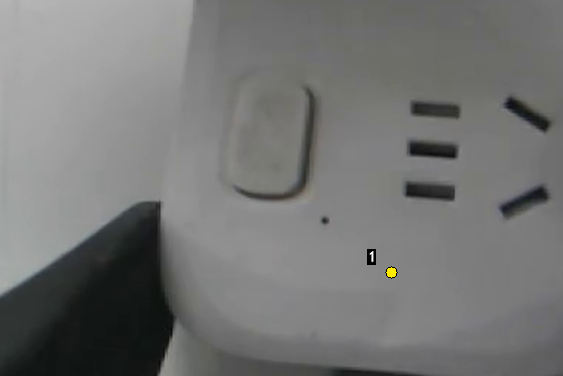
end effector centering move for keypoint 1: 0.1 cm to the left, 1.2 cm up
